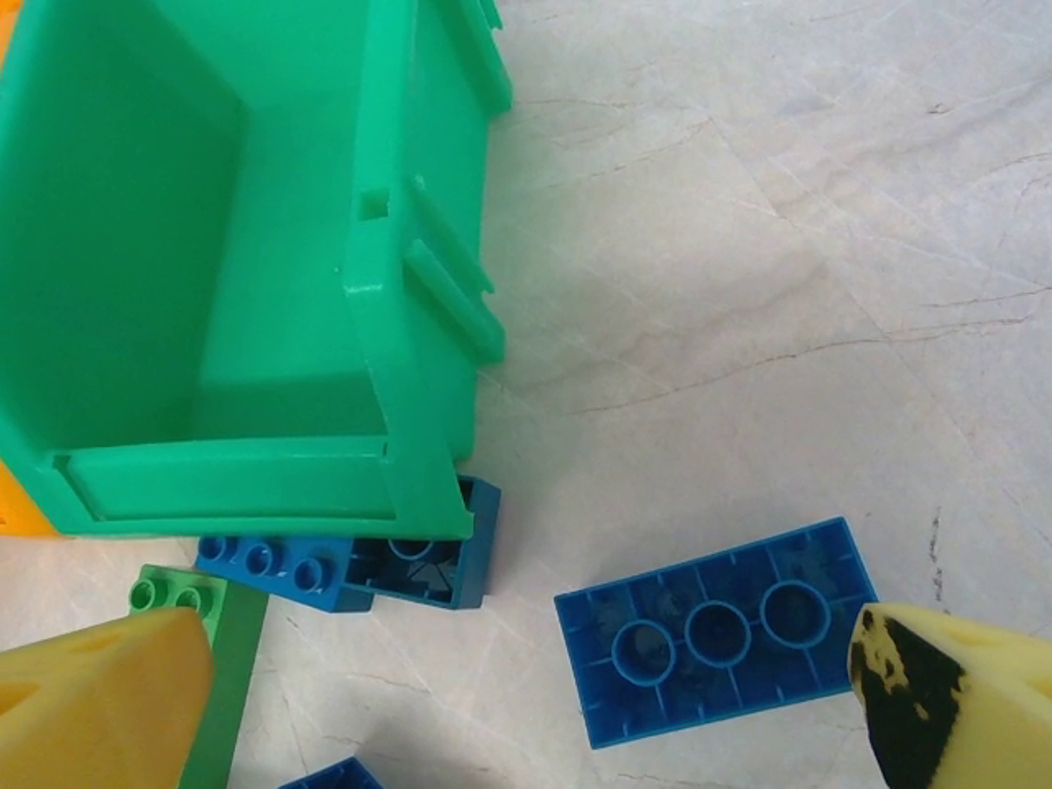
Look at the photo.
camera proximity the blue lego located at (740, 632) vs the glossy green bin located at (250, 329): the blue lego
